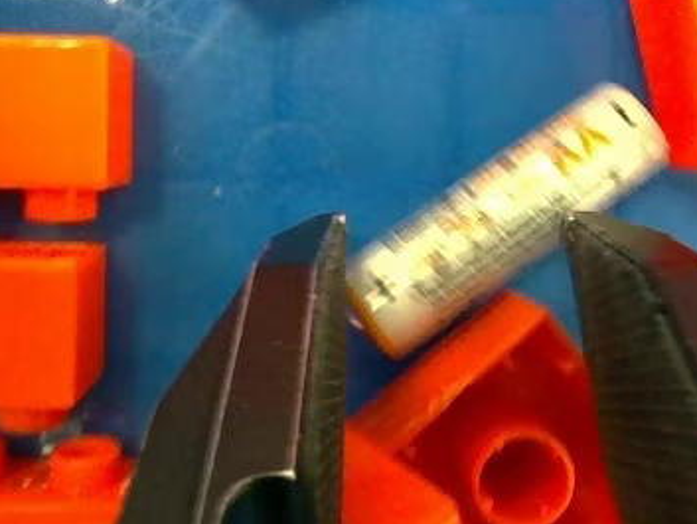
Q1. How long is the silver battery seen at (504, 218) from one end to the other? Roughly is fine.
A1. 5 centimeters

Q2. How far does the silver battery seen at (504, 218) lie from the point of view of this shot? Roughly is fine.
A2. 11 centimeters

